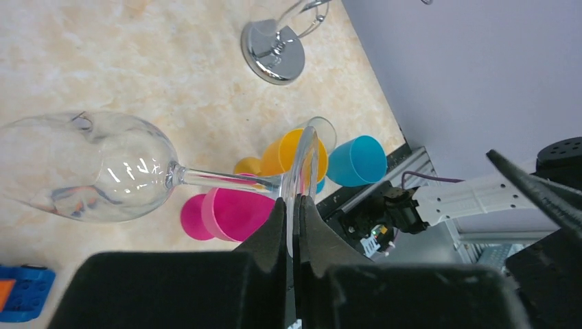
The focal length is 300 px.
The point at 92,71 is 0.0 inches above the table.
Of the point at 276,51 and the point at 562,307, the point at 562,307 is higher.
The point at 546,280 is 16.7 inches above the table.
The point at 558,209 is 17.6 inches above the table.
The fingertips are 14.4 inches off the table.
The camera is 19.3 inches above the table.
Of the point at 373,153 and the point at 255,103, the point at 373,153 is higher.
